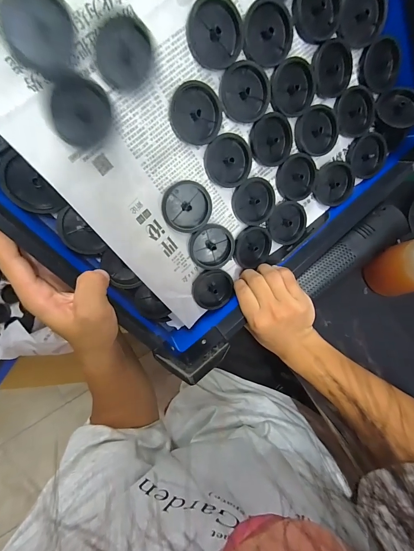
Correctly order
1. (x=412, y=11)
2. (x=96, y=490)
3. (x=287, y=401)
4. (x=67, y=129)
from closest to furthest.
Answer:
(x=67, y=129), (x=96, y=490), (x=412, y=11), (x=287, y=401)

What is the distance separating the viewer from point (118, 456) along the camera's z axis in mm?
313

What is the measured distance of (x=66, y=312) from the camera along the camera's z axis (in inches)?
9.51

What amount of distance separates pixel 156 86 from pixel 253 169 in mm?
129

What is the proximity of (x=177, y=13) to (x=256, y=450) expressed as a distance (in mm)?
523

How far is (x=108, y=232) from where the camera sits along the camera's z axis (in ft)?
0.91

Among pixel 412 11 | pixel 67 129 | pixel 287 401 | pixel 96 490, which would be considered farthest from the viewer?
pixel 287 401

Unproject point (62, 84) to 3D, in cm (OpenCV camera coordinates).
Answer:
(-11.1, -14.7, 22.8)

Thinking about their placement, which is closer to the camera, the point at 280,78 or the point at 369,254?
the point at 280,78

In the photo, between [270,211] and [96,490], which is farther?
[270,211]

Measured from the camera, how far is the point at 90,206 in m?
0.26

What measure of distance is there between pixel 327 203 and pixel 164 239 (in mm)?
223

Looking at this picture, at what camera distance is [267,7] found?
279 mm

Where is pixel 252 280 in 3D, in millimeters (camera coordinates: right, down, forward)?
(53, 7, 328)

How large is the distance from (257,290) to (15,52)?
0.29 m

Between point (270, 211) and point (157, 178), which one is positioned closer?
point (157, 178)

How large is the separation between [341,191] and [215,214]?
177 millimetres

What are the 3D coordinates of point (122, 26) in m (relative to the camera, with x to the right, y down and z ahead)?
(-0.067, -0.198, 0.236)

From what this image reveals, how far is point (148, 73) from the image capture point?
26.4cm

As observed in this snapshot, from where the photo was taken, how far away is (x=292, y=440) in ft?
1.51

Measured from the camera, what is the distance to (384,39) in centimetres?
32.5

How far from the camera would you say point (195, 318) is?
367 millimetres

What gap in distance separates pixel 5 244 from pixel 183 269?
0.565 ft
